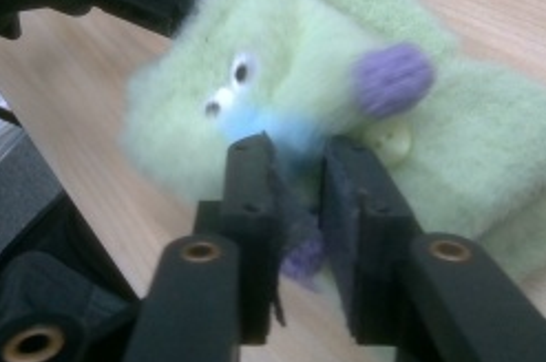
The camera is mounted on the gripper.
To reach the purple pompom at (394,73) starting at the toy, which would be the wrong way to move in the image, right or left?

Left

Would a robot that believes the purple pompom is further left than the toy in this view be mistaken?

Yes

